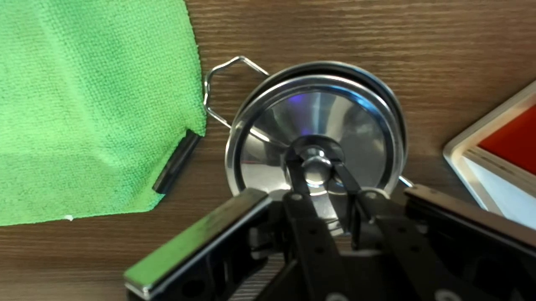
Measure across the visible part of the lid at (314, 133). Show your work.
True size ≈ 9.7 cm
Opposite edges: (230, 134), (401, 133)
Apparent size = √((401 - 230)² + (134 - 133)²) = 171 px
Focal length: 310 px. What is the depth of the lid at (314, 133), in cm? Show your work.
Depth = focal length × true size / apparent size = 310 × 9.7 / 171 = 17.6 cm
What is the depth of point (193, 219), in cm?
22.9
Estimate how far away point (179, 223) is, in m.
0.23
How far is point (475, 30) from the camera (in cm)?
17.8
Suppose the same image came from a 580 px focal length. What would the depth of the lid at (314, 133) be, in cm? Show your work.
Depth = focal length × true size / apparent size = 580 × 9.7 / 171 = 32.9 cm
